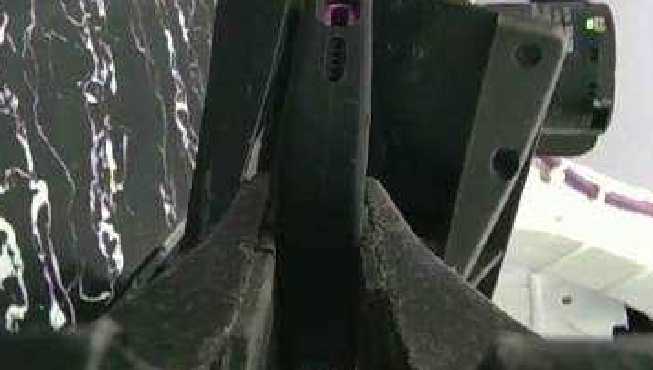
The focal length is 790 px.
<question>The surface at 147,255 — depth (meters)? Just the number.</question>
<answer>0.613</answer>
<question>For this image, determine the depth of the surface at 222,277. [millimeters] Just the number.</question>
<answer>94</answer>
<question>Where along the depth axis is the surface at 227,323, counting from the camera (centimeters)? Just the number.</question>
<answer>8.0</answer>
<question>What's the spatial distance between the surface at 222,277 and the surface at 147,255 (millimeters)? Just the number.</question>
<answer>536</answer>
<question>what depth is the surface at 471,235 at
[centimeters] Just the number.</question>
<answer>22.1</answer>
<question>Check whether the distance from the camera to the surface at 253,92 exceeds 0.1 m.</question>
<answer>yes</answer>
